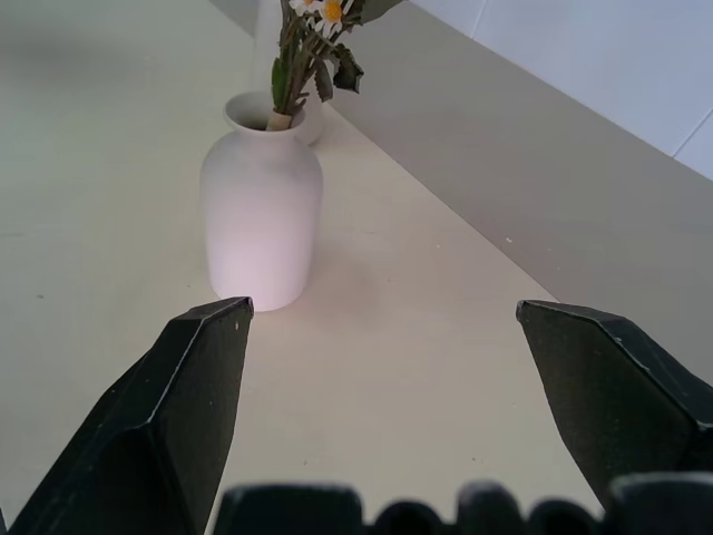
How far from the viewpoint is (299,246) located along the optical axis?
0.29m

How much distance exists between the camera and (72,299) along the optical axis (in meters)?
0.30

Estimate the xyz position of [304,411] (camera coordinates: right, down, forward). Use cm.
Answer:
(-3.1, 9.1, 27.7)

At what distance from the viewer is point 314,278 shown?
13.96 inches

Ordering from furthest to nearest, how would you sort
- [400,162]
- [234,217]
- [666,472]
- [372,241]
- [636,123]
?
1. [636,123]
2. [400,162]
3. [372,241]
4. [234,217]
5. [666,472]

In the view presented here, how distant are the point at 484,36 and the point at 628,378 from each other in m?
0.78

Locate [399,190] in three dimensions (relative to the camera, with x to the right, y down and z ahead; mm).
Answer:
(49, -81, 469)

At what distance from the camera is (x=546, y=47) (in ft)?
2.16

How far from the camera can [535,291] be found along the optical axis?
40.5 centimetres

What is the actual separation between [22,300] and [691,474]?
349 millimetres

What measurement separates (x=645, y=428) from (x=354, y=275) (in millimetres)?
306

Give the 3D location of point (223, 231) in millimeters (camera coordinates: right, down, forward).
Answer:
(-80, -22, 272)

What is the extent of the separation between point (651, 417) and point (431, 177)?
1.486 feet

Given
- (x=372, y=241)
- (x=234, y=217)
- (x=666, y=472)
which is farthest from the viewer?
(x=372, y=241)

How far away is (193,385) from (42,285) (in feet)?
0.97

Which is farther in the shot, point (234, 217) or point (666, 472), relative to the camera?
point (234, 217)

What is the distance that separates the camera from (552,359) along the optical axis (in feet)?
0.30

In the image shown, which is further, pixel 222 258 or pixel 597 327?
pixel 222 258

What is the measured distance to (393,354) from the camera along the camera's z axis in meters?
0.32

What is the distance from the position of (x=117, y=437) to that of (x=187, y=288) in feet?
0.92

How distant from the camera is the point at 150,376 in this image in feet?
0.21

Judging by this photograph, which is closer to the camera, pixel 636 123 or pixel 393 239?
pixel 393 239

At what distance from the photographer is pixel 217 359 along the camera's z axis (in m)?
0.08
